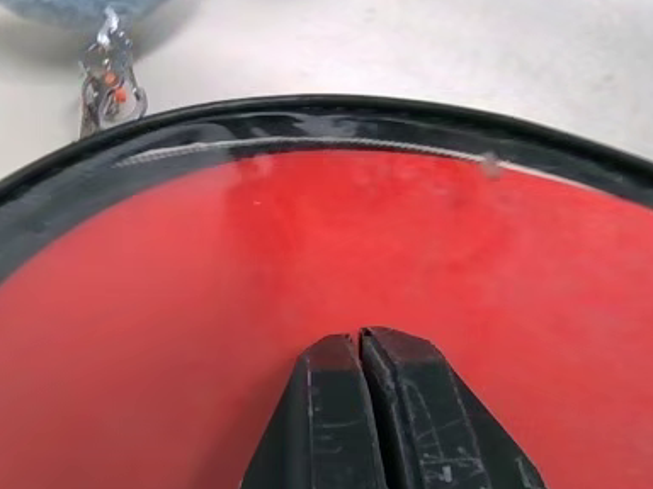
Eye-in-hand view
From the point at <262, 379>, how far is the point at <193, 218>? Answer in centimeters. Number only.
4.1
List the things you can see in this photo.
There is a red object with a curved black rim, a metal clasp, part of a pale-blue object, and a pair of dark gripper jaws, with a whitish surface behind.
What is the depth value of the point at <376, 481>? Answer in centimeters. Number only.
6.4
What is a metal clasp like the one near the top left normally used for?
It is normally used to hook or attach one thing to another, such as a charm to a bag or a key ring.
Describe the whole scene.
A large red surface with a curved black border fills most of the view, and dark, scuffed gripper jaws reach in from the bottom. Beyond the border is a pale surface, where a shiny metal clasp hangs from a pale-blue thing that is cut off at the top left.
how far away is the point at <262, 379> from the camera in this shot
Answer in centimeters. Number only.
10.6
